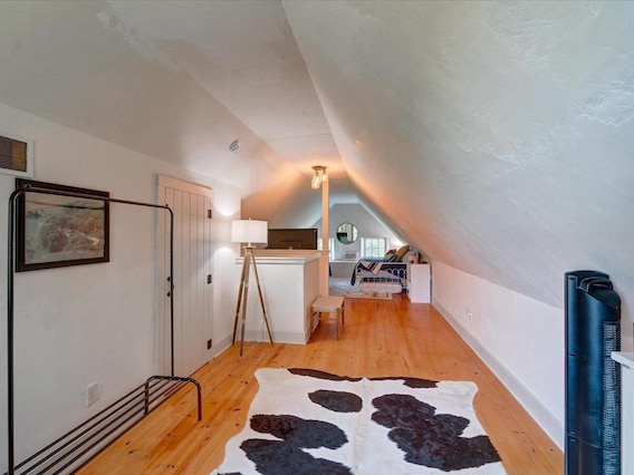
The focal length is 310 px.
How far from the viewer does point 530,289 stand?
229cm

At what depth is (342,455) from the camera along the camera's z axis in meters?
1.94

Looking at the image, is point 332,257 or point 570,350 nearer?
point 570,350

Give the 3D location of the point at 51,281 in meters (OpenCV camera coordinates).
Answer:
(-1.52, 0.25, 1.83)

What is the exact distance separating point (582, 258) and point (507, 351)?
180 cm

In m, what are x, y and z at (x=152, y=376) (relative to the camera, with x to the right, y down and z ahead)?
(-1.38, 1.17, 2.66)

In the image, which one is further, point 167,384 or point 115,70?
point 167,384

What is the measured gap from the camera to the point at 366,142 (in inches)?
104

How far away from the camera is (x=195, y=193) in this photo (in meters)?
3.28

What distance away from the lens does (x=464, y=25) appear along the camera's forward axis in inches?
34.1

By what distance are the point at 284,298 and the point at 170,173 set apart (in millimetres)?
2035

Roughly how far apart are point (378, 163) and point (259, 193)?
264 cm

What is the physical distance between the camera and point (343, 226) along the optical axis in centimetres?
1163

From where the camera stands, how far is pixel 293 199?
7014mm

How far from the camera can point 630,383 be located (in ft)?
3.78

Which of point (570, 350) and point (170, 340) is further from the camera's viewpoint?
point (170, 340)

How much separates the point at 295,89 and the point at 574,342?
8.36ft

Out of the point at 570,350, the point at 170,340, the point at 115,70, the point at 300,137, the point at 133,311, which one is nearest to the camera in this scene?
the point at 570,350

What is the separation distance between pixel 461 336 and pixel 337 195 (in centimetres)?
612

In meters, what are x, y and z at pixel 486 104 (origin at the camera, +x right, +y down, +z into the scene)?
(0.57, -0.45, 1.04)

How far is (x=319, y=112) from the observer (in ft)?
10.4

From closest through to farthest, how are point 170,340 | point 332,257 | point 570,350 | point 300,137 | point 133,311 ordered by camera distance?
1. point 570,350
2. point 133,311
3. point 170,340
4. point 300,137
5. point 332,257

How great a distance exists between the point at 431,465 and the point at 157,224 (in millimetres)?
2631
